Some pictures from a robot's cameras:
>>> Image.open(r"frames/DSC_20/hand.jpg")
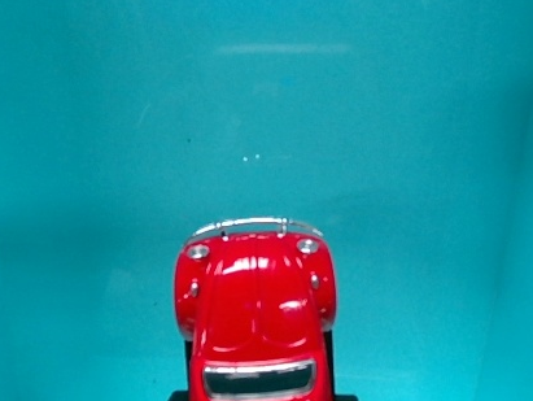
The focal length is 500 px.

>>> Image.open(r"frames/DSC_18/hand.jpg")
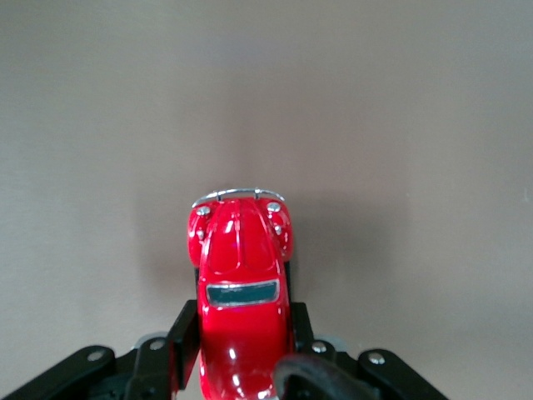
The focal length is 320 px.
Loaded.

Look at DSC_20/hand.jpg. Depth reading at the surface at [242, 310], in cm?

12.7

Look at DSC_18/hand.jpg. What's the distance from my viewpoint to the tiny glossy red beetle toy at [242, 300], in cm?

13.1

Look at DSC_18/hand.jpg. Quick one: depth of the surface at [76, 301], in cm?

17.6

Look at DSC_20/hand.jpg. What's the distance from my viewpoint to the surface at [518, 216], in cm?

20.2

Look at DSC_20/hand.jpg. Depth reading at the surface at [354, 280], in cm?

21.3

